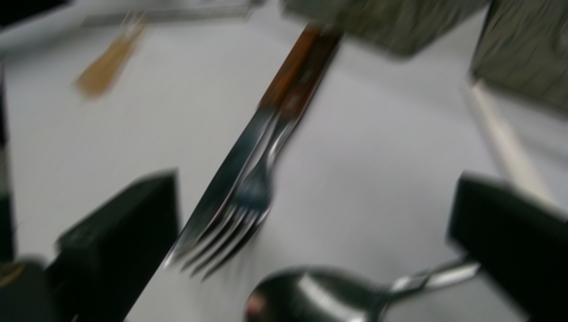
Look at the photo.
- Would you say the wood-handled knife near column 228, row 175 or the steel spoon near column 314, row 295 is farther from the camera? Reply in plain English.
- I'd go with the wood-handled knife.
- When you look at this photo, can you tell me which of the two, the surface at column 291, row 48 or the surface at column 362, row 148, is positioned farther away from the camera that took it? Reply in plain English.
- Farther: the surface at column 291, row 48
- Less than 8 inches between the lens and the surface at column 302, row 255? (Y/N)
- Y.
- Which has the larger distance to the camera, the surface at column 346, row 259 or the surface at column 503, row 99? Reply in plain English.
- The surface at column 503, row 99 is the farther one.
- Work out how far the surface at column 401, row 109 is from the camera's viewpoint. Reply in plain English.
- About 6.9 inches.
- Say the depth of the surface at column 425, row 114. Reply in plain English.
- It's about 6.6 inches away.
